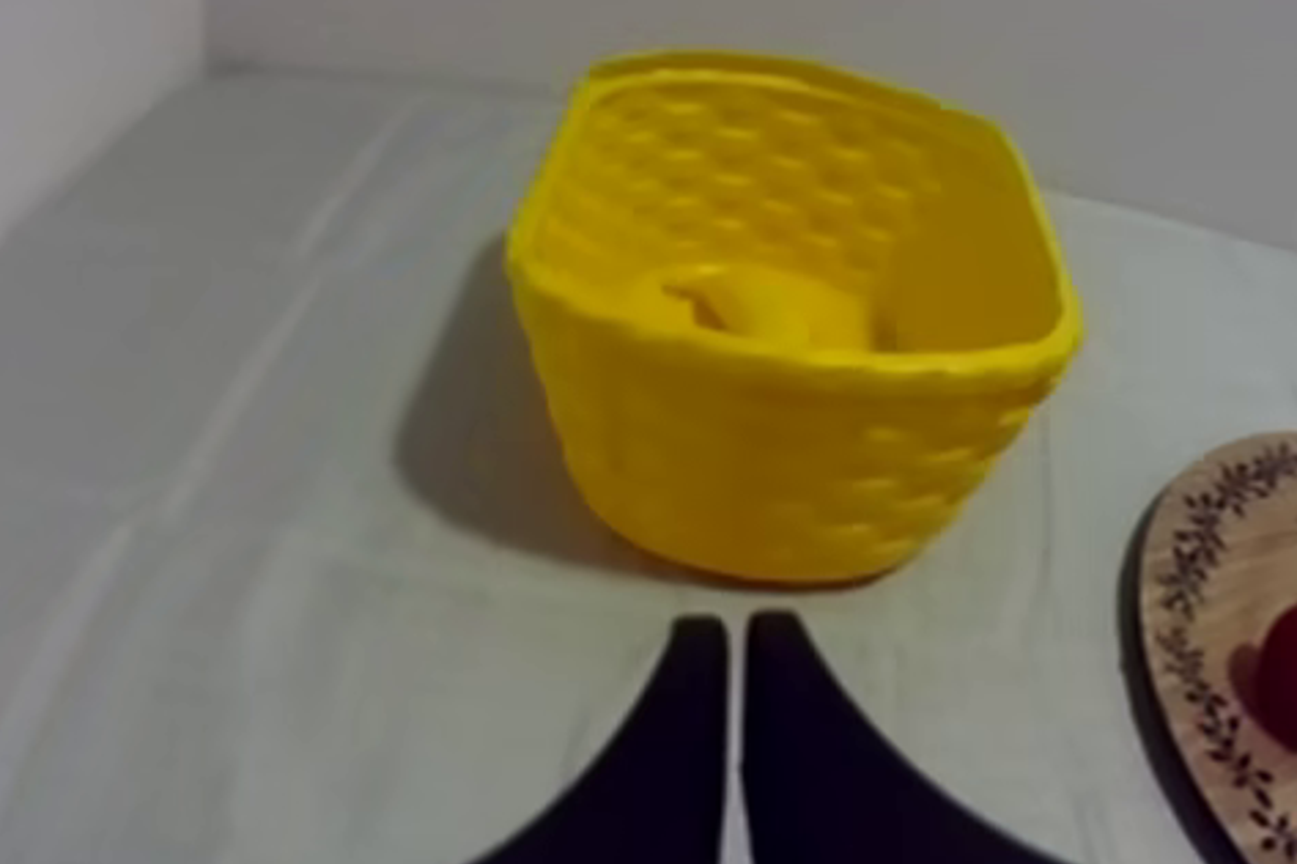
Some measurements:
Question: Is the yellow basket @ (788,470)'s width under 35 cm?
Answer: yes

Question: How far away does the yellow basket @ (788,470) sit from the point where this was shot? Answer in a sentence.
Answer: The z-distance from the camera to the yellow basket @ (788,470) is 34.4 cm.

